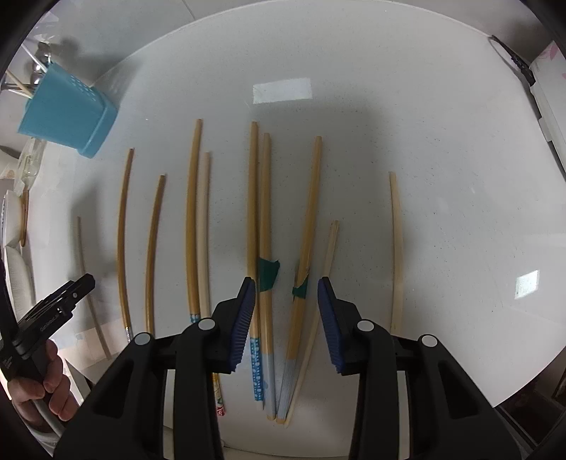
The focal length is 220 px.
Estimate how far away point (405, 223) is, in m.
0.139
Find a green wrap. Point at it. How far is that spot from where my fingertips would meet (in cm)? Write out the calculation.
Where the fingertips would meet: pixel (290, 290), depth ~ 12.9 cm
Green wrap: pixel (265, 269), depth ~ 14.8 cm
Forward = object depth - fingertip depth = 14.8 - 12.9 = 1.9 cm
Right of the fingertips ~ -1.7 cm
Down from the fingertips ~ -1.0 cm
Total distance = sqrt(forward**2 + right**2 + down**2) = sqrt(1.9**2 + (-1.7)**2 + (-1.0)**2) = 2.7 cm
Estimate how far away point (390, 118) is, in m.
0.142
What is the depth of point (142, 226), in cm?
16.9
